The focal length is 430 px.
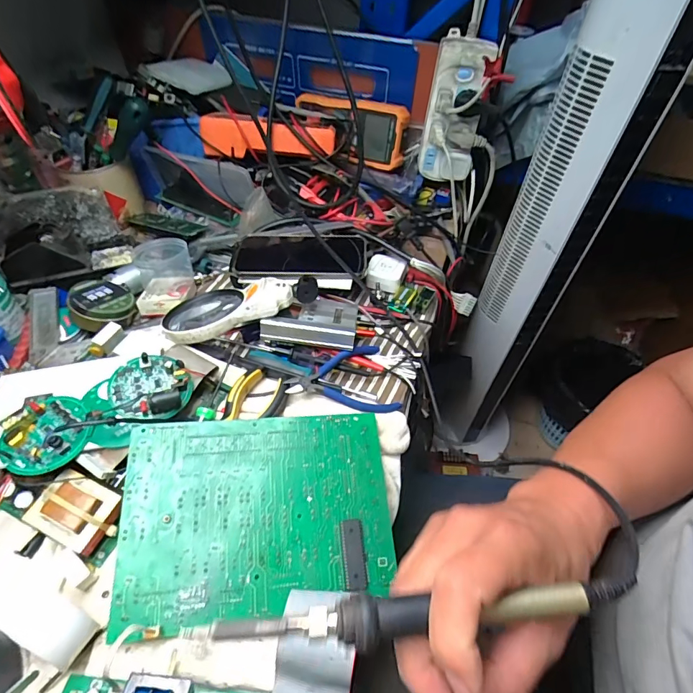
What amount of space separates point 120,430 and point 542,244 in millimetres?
645

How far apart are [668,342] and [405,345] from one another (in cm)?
118.0

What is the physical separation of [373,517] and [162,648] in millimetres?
183

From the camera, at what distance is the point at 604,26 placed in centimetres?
51.7

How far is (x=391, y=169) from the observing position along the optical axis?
663mm

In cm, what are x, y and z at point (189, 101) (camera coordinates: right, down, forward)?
(-22.7, -35.4, 62.6)

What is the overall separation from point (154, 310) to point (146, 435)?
0.196 m

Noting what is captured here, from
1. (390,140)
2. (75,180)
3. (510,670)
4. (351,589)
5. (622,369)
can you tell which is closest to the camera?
(510,670)

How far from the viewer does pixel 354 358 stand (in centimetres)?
48.9

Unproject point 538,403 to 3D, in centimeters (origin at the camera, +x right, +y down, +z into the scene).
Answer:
(52.7, 15.7, 118.8)

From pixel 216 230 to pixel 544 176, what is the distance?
0.502 metres

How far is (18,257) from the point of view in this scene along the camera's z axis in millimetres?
521

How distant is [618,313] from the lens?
1294mm

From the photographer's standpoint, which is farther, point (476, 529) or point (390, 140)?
point (390, 140)

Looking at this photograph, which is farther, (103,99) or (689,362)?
(103,99)

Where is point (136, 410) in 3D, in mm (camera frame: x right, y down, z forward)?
(-189, 57, 389)

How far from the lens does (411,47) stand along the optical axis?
58.9 centimetres

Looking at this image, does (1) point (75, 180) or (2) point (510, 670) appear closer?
(2) point (510, 670)

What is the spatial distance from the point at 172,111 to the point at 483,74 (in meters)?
0.419

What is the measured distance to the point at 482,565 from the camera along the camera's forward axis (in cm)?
19.1

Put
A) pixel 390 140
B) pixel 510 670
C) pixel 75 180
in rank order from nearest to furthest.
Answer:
pixel 510 670
pixel 75 180
pixel 390 140

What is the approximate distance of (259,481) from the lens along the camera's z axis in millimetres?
373

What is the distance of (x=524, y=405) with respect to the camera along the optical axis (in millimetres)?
1199
